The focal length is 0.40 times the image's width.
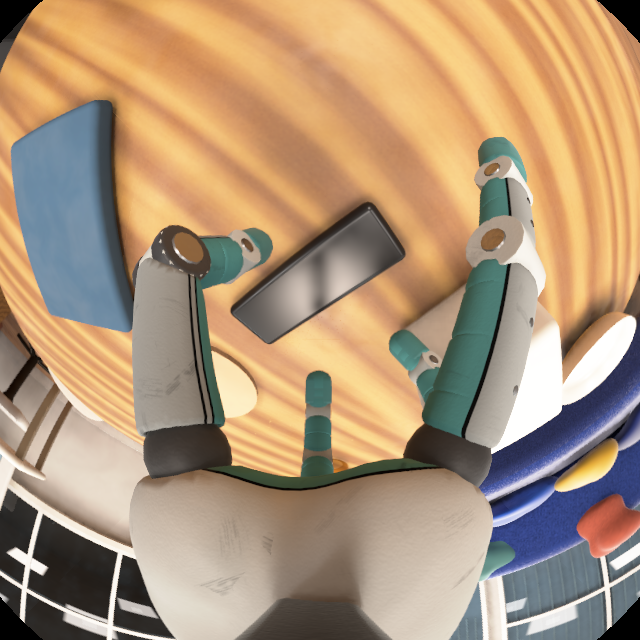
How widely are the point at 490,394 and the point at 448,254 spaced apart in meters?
0.167

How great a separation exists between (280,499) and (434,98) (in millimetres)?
202

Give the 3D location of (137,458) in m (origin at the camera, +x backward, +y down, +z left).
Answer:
(-1.583, 1.201, 1.583)

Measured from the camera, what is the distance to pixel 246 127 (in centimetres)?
12.4

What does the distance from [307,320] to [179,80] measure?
0.683 feet

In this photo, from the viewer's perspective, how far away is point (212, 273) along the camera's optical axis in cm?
7.1

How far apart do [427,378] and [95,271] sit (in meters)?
0.259

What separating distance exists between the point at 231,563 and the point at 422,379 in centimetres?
12.5

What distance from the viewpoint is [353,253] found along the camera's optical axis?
16.6cm

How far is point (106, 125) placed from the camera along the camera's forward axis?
0.318 ft

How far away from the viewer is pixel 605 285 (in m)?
0.177

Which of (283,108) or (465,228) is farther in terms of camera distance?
(465,228)

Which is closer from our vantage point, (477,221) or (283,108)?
(283,108)

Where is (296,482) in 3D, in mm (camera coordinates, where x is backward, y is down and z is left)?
(-42, 31, 5)

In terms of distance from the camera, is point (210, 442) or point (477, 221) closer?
point (210, 442)

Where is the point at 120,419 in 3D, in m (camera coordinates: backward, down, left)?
(-0.373, 0.199, 0.399)

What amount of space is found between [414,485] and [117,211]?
244 mm

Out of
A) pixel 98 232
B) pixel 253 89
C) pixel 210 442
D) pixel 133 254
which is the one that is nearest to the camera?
pixel 210 442

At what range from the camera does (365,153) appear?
5.32 inches

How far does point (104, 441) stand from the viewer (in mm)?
1432

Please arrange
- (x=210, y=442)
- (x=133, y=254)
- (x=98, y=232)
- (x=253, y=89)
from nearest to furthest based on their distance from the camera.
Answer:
1. (x=210, y=442)
2. (x=253, y=89)
3. (x=98, y=232)
4. (x=133, y=254)

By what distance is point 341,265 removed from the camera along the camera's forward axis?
0.564 feet

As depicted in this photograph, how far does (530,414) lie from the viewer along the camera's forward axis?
0.547 ft
